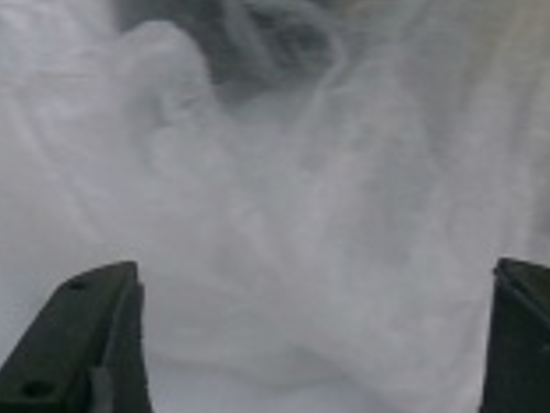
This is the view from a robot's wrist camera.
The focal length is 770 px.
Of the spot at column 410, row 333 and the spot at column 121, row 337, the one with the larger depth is the spot at column 410, row 333.
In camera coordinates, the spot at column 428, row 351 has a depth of 175 millimetres.
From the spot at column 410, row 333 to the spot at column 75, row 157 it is 91 millimetres.
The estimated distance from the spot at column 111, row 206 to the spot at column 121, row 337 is 101 millimetres.
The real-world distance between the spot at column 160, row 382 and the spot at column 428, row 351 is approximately 65 millimetres.
